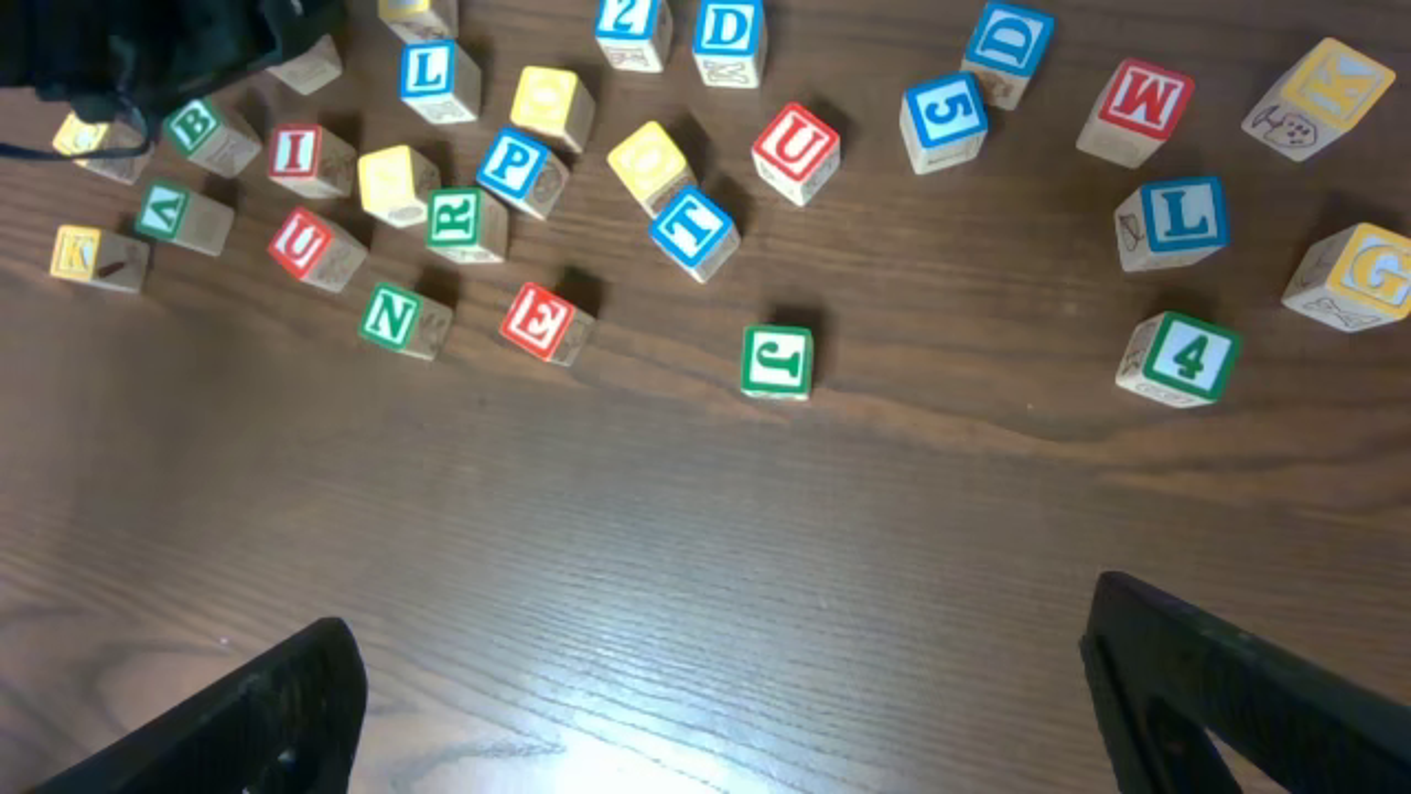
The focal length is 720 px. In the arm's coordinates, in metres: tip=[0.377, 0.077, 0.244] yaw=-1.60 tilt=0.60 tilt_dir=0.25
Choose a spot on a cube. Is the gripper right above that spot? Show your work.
Cube: pixel (1350, 285)
Spot straight below the gripper: (796, 544)
Gap right in the image ≈ 0.220 m
Gap up in the image ≈ 0.106 m
Image right, in the arm's axes = (cos(yaw), sin(yaw)) = (cos(-1.60), sin(-1.60)) = (-0.029, -1.000)
Image up, in the arm's axes = (-sin(yaw), cos(yaw)) = (1.000, -0.029)
Move = gap right × image right + gap up × image up = 0.220 × (-0.029, -1.000) + 0.106 × (1.000, -0.029) = (0.100, -0.223) m
Target = tip + move = (0.377, 0.077) + (0.100, -0.223) = (0.477, -0.146) m
Distance to move = √(0.100² + (-0.223)²) = 0.244 m
Lined up (within 0.02 m)? 0.244 ≥ 0.02, so no
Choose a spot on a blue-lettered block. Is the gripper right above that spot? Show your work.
Blue-lettered block: pixel (521, 175)
Spot straight below the gripper: (796, 544)
Gap right in the image ≈ -0.131 m
Gap up in the image ≈ 0.178 m
Image right, in the arm's axes = (cos(yaw), sin(yaw)) = (cos(-1.60), sin(-1.60)) = (-0.029, -1.000)
Image up, in the arm's axes = (-sin(yaw), cos(yaw)) = (1.000, -0.029)
Move = gap right × image right + gap up × image up = -0.131 × (-0.029, -1.000) + 0.178 × (1.000, -0.029) = (0.182, 0.126) m
Target = tip + move = (0.377, 0.077) + (0.182, 0.126) = (0.559, 0.203) m
Distance to move = √(0.182² + 0.126²) = 0.221 m
Lined up (within 0.02 m)? 0.221 ≥ 0.02, so no
